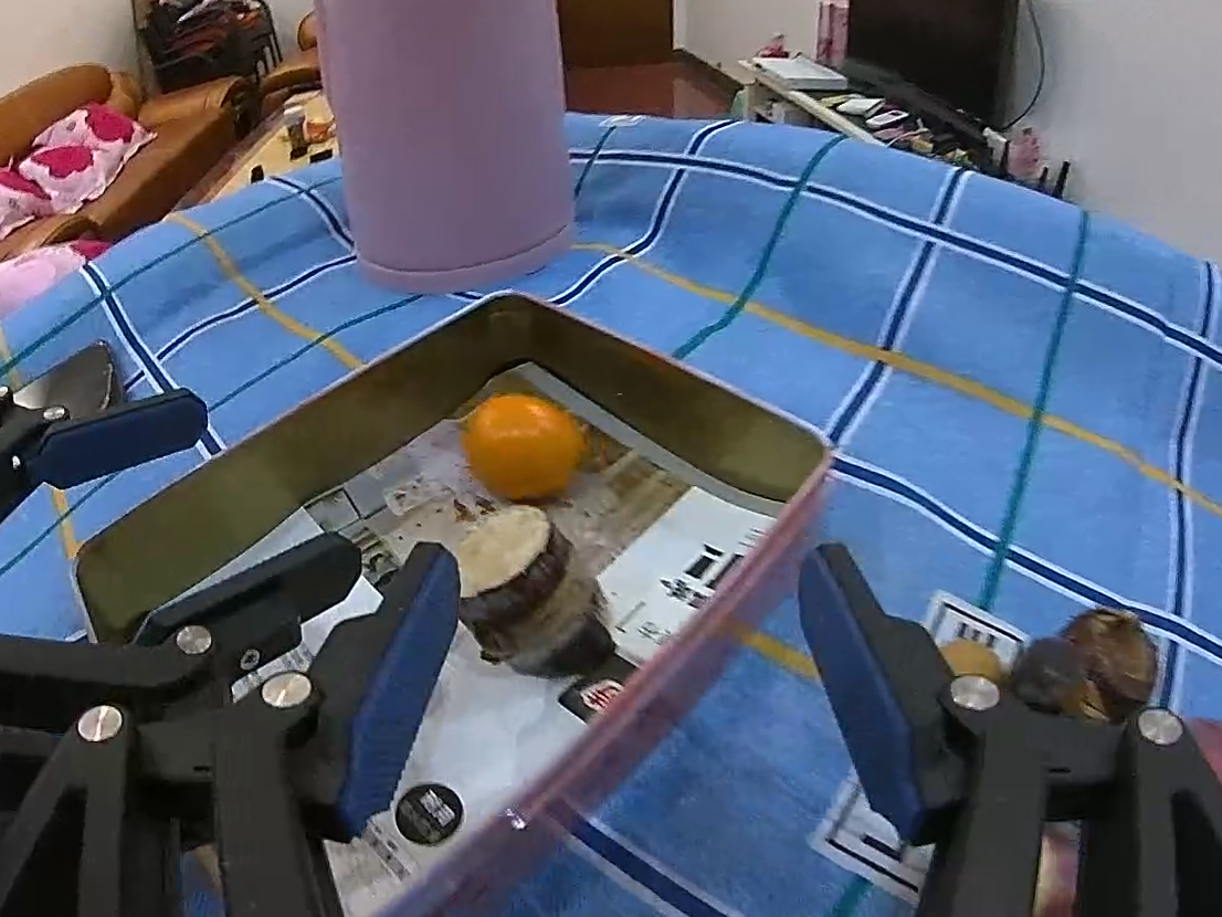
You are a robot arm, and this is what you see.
Which way would you flick the black TV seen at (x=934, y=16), right or left from the camera's view, to widen its gap to the large orange seen at (x=522, y=445)?
=> right
Which direction, left or right, is a sideways-moving arm going if it passes over the large orange seen at (x=522, y=445) before the black TV?
=> right
If a point cloud filter discards everything beyond a cutoff distance, which of the large orange seen at (x=522, y=445) or the black TV could survive while the other is cut?
=> the large orange
A gripper starting at the camera moves straight at a fixed speed. Which of the large orange seen at (x=522, y=445) or the black TV takes less time to reach?
=> the large orange
